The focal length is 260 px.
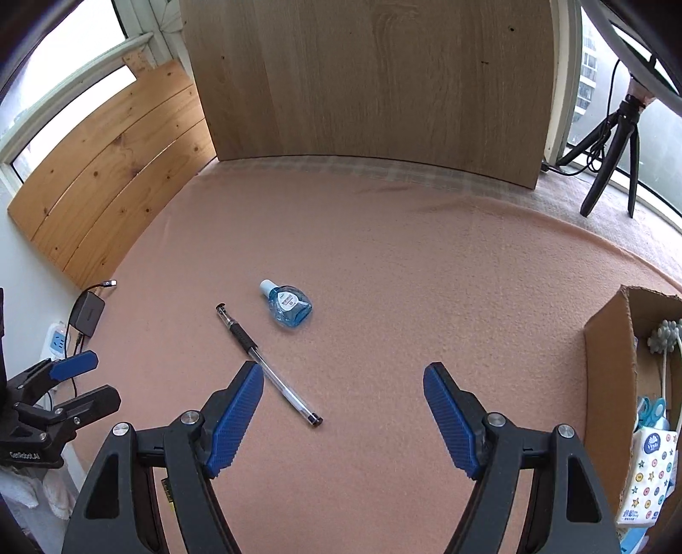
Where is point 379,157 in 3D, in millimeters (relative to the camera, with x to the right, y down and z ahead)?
(51, -190, 322)

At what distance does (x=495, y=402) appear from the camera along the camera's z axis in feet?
0.496

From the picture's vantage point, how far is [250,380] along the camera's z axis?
98 mm

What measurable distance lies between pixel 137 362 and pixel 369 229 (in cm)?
29.8

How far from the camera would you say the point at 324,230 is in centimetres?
26.5

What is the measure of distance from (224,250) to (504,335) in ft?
0.976

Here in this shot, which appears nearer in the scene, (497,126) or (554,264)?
(554,264)

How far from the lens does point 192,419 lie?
6.8 cm

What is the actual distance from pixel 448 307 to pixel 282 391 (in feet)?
0.469

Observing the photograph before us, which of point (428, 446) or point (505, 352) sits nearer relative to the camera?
point (428, 446)

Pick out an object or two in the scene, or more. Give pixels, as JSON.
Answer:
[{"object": "star-patterned tissue pack", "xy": [650, 477]}, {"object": "cardboard box", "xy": [608, 341]}]

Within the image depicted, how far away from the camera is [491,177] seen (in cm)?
27.0

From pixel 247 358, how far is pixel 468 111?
13.75 inches

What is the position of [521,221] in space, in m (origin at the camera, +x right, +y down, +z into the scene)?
(0.192, -0.079, 0.224)

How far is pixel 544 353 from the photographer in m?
0.158

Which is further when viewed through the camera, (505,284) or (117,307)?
(117,307)

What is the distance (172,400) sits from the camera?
19.6cm

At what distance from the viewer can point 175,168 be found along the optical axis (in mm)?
392
